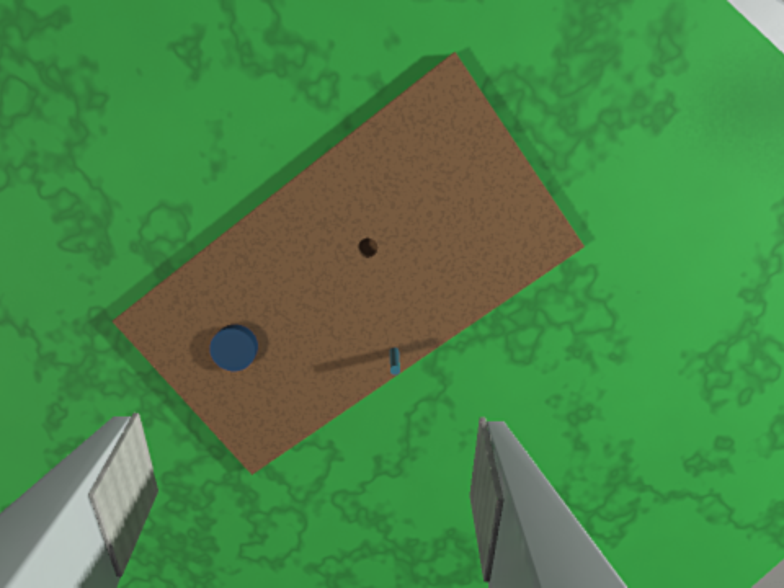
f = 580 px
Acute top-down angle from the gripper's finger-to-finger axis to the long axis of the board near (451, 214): 37°
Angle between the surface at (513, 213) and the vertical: 90°
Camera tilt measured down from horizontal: 74°
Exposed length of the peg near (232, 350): 0.7 cm
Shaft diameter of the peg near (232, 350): 2.2 cm
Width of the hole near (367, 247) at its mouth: 0.9 cm
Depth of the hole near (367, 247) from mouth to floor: 0.7 cm
